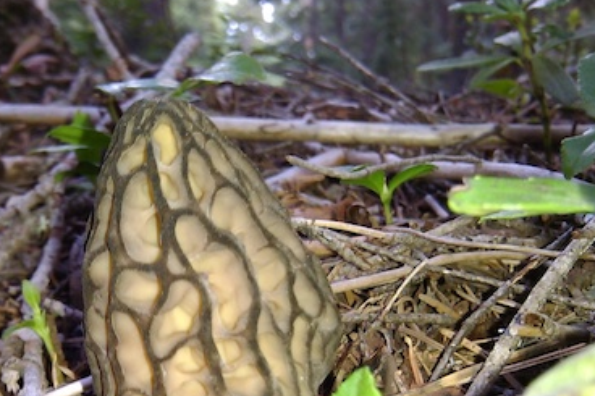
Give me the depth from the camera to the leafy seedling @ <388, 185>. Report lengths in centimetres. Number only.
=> 29.6
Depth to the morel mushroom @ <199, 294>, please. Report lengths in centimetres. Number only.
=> 22.8
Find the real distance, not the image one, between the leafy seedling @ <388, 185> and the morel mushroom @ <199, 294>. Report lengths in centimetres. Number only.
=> 8.9
